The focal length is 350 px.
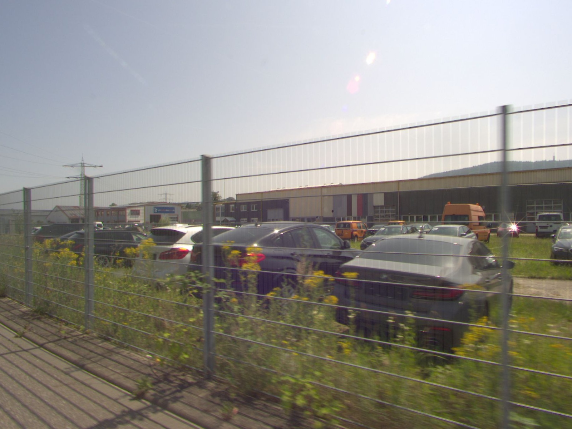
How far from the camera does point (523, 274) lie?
36.7 ft

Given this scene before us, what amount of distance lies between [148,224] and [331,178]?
232cm

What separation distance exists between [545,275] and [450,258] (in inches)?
445

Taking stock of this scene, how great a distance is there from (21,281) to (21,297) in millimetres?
412

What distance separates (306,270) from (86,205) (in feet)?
10.2

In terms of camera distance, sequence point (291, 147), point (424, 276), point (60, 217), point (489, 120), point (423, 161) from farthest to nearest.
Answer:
point (60, 217), point (424, 276), point (291, 147), point (423, 161), point (489, 120)

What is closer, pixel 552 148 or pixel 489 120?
pixel 552 148

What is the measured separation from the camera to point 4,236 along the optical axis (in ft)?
24.9

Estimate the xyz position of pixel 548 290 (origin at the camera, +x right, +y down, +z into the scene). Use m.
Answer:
(7.15, 1.98, 9.34)

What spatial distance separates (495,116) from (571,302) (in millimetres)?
7228

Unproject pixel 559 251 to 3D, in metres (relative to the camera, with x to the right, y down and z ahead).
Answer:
(9.81, 1.29, 12.29)

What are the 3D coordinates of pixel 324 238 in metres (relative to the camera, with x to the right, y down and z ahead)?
(0.30, 0.18, 2.75)

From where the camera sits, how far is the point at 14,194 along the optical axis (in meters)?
7.05

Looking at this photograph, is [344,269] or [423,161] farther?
[344,269]

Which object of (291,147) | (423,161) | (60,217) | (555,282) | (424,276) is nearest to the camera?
(423,161)

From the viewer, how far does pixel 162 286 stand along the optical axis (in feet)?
23.3

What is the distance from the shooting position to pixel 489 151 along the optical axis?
2010 millimetres

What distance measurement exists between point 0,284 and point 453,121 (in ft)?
29.3

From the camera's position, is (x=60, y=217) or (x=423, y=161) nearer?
(x=423, y=161)

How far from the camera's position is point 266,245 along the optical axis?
2.92 meters

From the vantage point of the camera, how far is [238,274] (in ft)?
14.4

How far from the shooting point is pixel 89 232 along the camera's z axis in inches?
192

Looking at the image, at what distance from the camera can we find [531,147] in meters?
1.85
